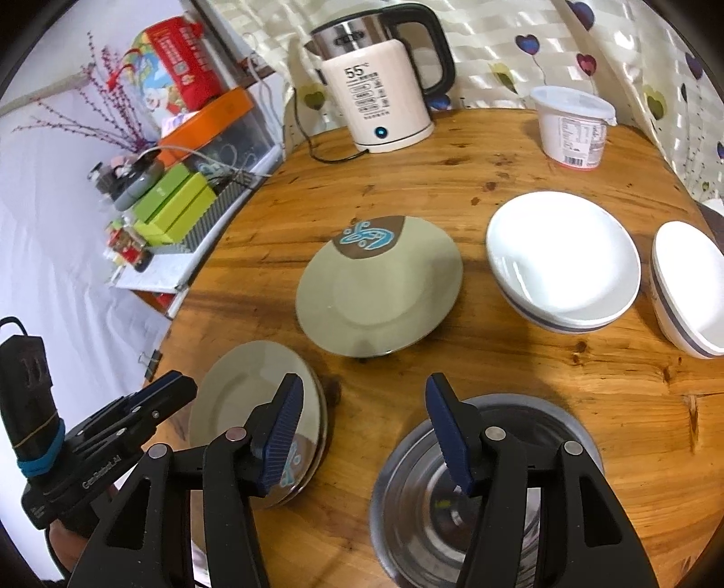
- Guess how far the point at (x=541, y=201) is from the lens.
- About 16.3 centimetres.
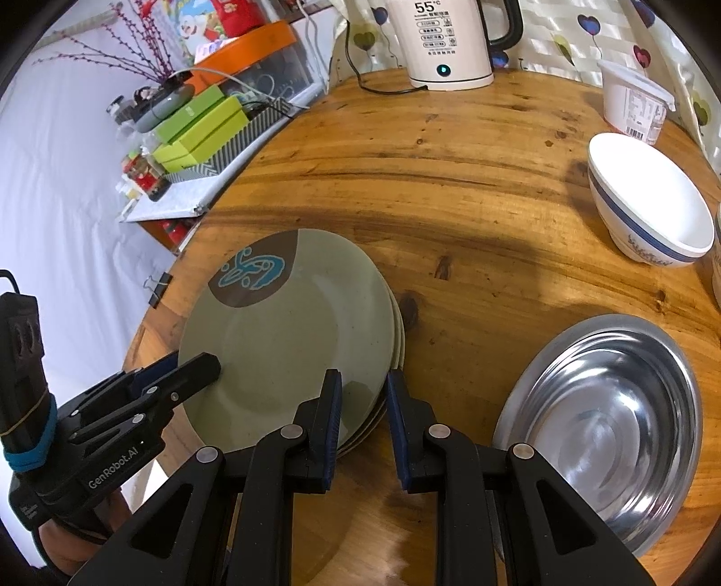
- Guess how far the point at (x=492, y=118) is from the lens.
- About 24.4 centimetres.
